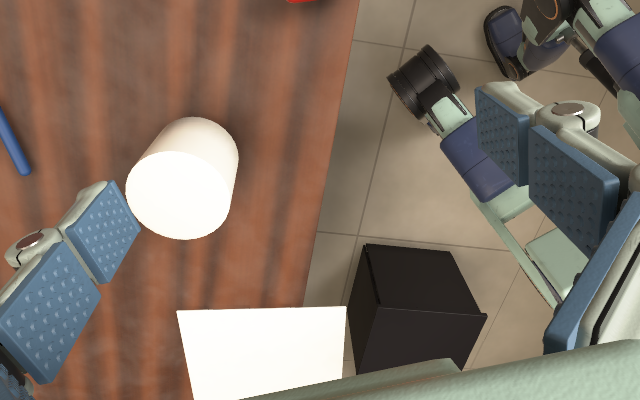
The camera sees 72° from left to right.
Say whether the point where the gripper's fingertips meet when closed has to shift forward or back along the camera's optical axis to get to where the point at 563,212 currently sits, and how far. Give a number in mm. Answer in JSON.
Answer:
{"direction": "back", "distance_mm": 54}

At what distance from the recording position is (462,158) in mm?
685

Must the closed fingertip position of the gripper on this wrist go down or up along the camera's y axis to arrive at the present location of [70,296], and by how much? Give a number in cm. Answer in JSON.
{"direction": "down", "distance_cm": 4.3}

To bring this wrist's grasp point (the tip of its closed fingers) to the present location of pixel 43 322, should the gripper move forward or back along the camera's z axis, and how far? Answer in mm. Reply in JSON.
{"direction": "back", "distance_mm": 50}

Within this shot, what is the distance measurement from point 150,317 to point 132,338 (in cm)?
4.8

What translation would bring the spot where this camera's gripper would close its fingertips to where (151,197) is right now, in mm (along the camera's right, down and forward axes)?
(-134, 12, 204)

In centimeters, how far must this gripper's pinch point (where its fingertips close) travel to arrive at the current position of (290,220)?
33.9

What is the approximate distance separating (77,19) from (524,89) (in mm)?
1152

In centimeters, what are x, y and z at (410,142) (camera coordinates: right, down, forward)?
(26.4, -16.8, 128.2)

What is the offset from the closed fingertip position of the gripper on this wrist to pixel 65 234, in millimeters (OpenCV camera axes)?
(-74, 26, -27)

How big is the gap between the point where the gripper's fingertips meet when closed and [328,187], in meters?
1.175

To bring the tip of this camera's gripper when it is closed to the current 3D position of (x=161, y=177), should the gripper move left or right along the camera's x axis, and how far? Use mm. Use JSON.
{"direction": "left", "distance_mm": 122}

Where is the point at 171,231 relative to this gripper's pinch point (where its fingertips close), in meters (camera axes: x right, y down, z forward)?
(-0.123, 0.043, 0.222)

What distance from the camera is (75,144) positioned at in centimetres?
44.6

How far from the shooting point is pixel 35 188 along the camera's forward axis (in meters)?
0.468

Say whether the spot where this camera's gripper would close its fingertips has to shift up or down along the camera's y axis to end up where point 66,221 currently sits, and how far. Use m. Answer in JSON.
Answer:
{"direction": "down", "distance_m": 0.021}

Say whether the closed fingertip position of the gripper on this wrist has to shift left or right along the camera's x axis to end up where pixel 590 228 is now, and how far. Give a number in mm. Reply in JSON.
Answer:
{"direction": "right", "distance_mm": 72}

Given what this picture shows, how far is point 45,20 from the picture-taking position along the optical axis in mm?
386

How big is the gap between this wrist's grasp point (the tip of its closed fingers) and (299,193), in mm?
319

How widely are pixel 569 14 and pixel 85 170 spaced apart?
2.445 ft
